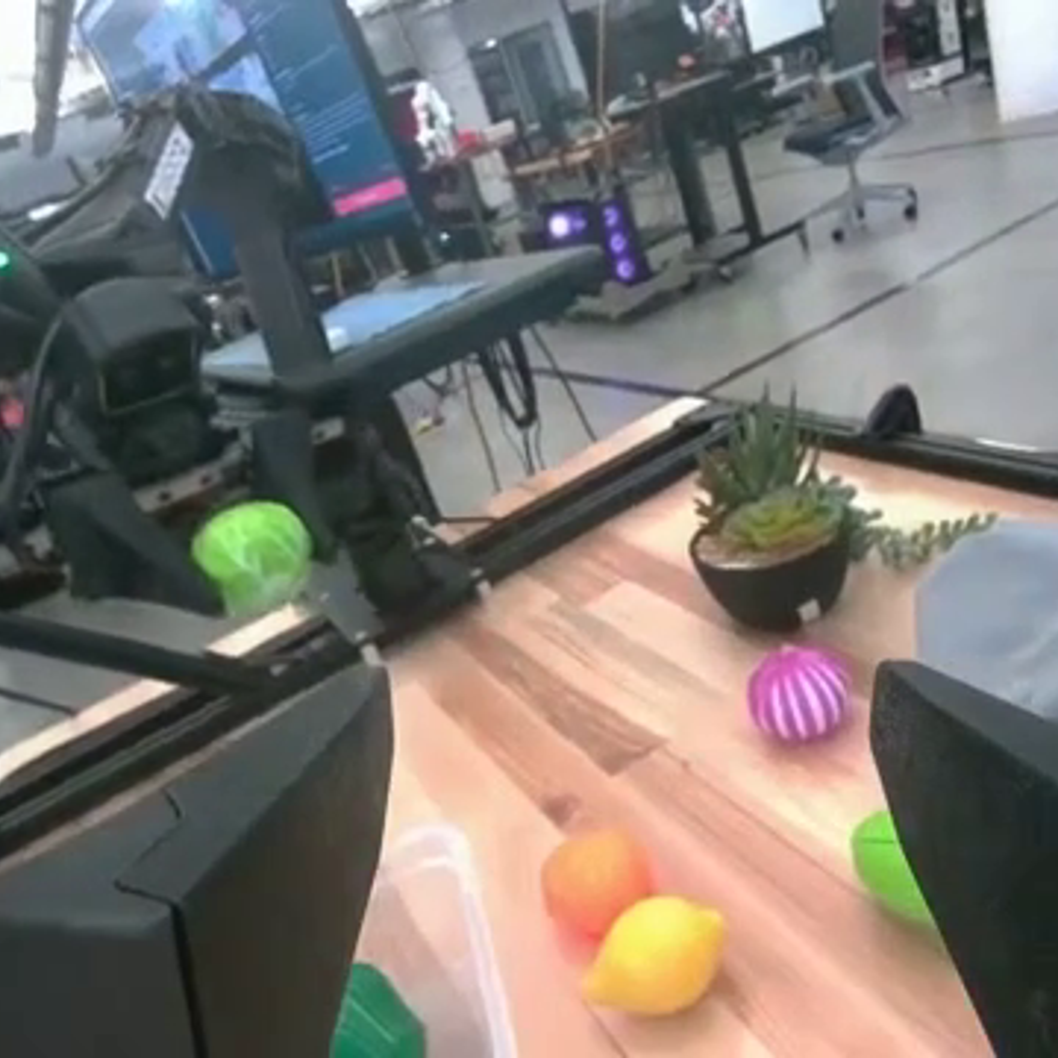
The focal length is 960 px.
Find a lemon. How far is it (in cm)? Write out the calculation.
Pixel: (653, 968)
Edges: (605, 940), (711, 975)
Size in the image = sqrt((711 - 605)^2 + (975 - 940)^2) = 112 px
Actual size ≈ 4.4 cm
Distance from the camera = focal length * actual size / size in the image = 960 * 4.4 / 112 = 37.7 cm
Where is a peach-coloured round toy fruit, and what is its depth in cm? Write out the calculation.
Pixel: (595, 871)
Edges: (552, 917), (636, 843)
Size in the image = sqrt((636 - 552)^2 + (917 - 843)^2) = 112 px
Actual size ≈ 5.1 cm
Distance from the camera = focal length * actual size / size in the image = 960 * 5.1 / 112 = 43.7 cm
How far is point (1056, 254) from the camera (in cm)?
376.4
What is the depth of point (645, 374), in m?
4.108
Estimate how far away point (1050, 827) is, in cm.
7.4
